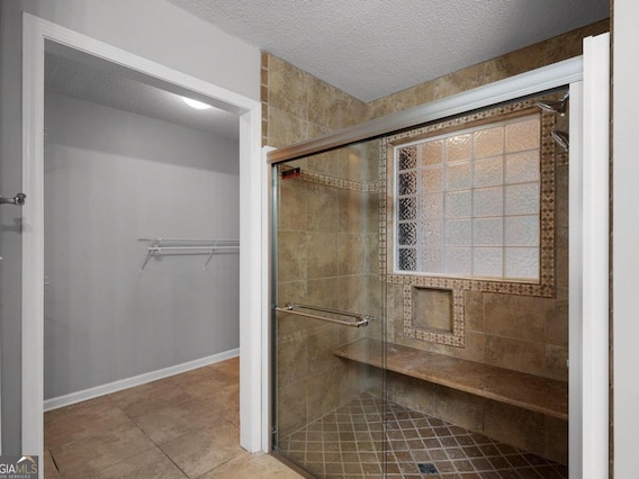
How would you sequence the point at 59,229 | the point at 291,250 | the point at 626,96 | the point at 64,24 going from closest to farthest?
the point at 626,96 → the point at 64,24 → the point at 291,250 → the point at 59,229

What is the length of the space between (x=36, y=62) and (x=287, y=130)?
124 centimetres

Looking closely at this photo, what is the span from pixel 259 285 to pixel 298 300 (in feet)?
0.87

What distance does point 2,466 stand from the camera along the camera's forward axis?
3.47 feet

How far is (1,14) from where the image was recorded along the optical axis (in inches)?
48.9

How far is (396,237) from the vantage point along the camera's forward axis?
2.60m

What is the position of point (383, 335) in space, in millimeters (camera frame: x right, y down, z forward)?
(328, 492, 1691)

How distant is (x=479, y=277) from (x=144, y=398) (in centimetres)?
280

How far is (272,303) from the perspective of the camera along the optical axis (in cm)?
204

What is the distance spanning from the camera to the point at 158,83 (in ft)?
5.49

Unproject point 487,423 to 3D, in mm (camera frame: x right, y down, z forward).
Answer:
(1110, 1211, 2155)

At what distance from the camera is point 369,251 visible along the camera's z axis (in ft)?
5.72

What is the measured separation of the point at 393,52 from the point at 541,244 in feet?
4.84

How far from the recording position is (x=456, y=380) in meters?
1.93

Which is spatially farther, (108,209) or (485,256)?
(108,209)

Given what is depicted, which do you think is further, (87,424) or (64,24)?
(87,424)

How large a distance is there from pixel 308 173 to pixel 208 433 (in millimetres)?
1834

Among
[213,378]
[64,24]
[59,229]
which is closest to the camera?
[64,24]

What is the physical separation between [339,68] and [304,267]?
137cm

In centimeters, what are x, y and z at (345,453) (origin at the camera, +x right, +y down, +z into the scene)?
(15, 118, 182)

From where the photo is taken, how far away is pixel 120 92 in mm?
2668

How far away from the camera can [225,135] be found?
372 cm

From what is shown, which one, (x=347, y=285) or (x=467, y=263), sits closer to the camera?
(x=347, y=285)
